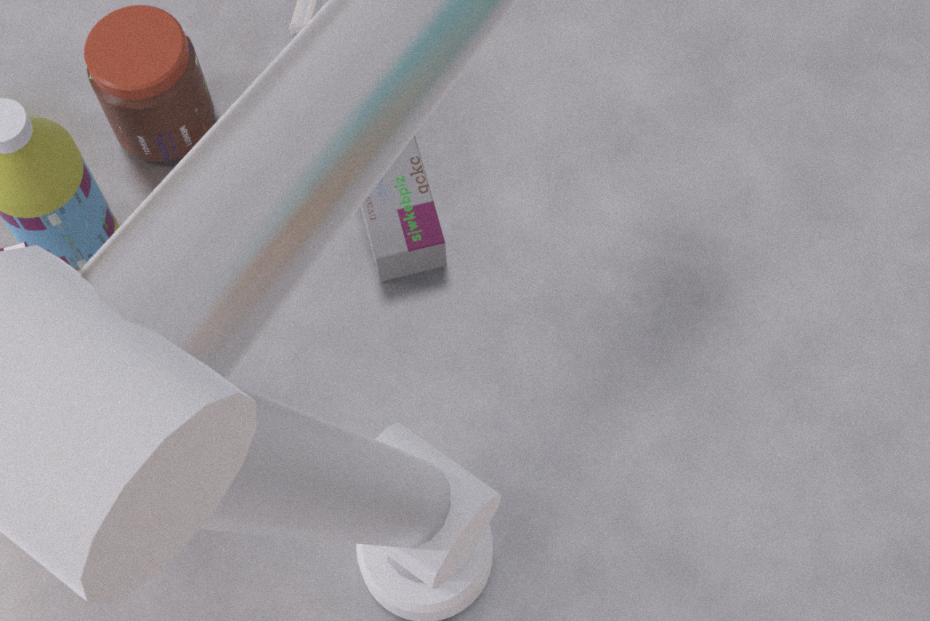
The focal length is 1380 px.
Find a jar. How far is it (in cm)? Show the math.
Location: (149, 82)
Edge pixels: (101, 106), (198, 59)
Size in pixels = sqrt((198 - 101)^2 + (106 - 59)^2) = 108 px
Physical size ≈ 7.1 cm
Distance from the camera = focal length * physical size / size in pixels = 1380 * 7.1 / 108 = 90.7 cm
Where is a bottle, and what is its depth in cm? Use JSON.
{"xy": [49, 188], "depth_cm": 84.0}
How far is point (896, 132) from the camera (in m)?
0.98
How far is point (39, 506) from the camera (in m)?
0.32
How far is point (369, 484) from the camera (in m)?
0.55
